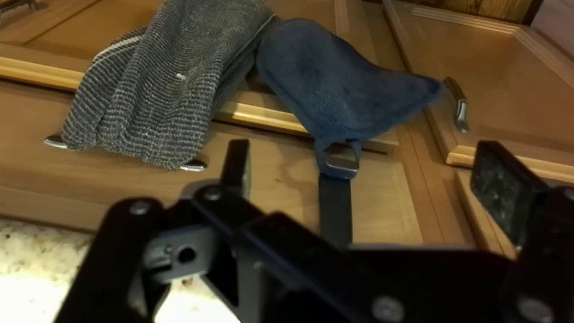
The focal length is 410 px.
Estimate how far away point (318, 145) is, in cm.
33.6
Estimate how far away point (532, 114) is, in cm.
52.1
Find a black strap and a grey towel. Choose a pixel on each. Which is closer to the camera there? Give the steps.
Black strap: at (335, 187), depth ≈ 30.9 cm
Grey towel: at (162, 77), depth ≈ 35.9 cm
Comparison: 30.9 < 35.9
Closer to the camera: black strap
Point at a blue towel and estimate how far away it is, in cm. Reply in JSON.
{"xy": [349, 99], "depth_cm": 37.1}
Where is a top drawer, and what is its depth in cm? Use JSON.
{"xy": [544, 110], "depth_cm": 53.8}
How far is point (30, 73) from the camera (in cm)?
39.9
